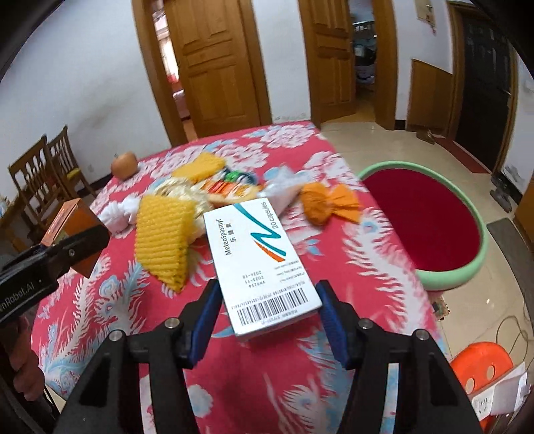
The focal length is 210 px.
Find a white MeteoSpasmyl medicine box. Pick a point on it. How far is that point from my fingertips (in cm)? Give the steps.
Where the fingertips would meet: pixel (269, 288), depth ≈ 12.9 cm
White MeteoSpasmyl medicine box: pixel (267, 288), depth ≈ 10.7 cm
Ahead = object depth − fingertip depth = 10.7 − 12.9 = -2.2 cm
Right of the fingertips ≈ -0.1 cm
Down from the fingertips ≈ -0.6 cm
Total distance = √(ahead² + right² + down²) = √((-2.2)² + (-0.1)² + (-0.6)²) = 2.3 cm
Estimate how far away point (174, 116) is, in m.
1.56
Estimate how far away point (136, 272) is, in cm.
19.7
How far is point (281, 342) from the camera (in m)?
0.14
